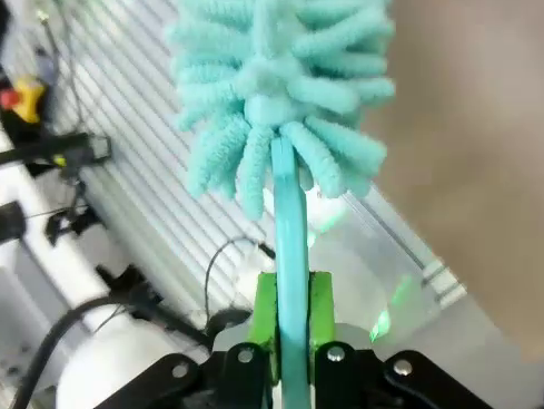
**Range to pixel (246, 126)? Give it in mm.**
112mm.

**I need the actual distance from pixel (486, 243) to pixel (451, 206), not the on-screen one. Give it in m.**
0.048m.

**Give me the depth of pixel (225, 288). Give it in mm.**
679mm.

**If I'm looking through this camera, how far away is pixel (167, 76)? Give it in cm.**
60.4cm.

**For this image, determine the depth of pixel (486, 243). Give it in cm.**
32.0cm.

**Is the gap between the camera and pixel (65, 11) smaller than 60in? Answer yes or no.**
Yes.

